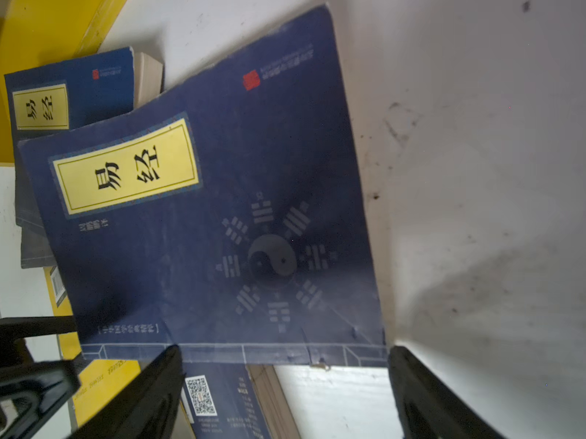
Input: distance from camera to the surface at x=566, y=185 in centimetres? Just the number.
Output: 7.7
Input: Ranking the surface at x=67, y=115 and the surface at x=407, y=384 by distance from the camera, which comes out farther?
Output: surface at x=67, y=115
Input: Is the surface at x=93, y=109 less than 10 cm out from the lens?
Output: No
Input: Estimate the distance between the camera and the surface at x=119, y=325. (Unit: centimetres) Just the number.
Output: 14.9
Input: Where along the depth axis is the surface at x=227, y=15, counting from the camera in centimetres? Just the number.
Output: 13.1
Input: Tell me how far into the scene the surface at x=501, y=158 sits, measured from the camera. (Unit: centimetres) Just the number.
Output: 8.3
